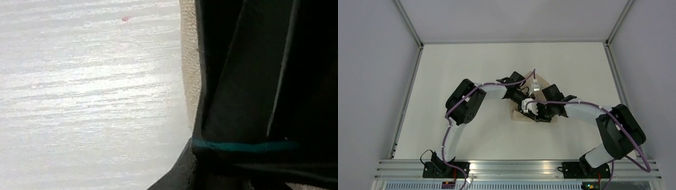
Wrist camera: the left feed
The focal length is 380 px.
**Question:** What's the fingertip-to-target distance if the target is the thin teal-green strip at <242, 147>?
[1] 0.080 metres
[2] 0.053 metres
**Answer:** [2] 0.053 metres

